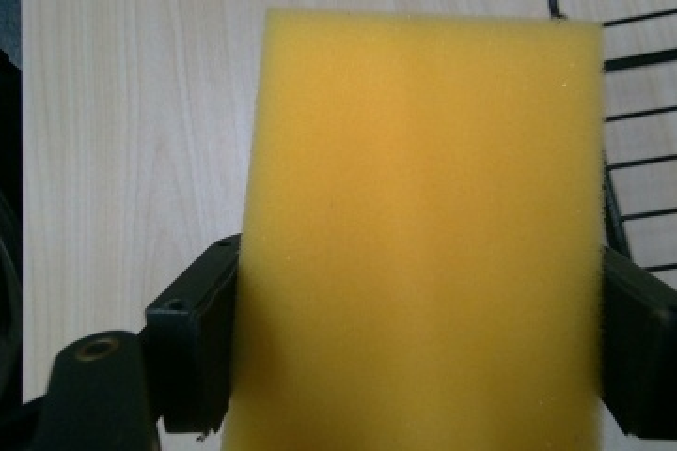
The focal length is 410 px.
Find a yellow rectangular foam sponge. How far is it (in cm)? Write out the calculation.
Location: (418, 282)
Opposite edges: (243, 230), (598, 236)
Size in the image = √((598 - 243)² + (236 - 230)²) = 355 px
True size ≈ 6.6 cm
Distance = focal length · true size / size in the image = 410 · 6.6 / 355 = 7.6 cm
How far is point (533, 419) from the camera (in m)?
0.071
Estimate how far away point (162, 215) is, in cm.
18.3
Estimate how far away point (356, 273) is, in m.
0.073
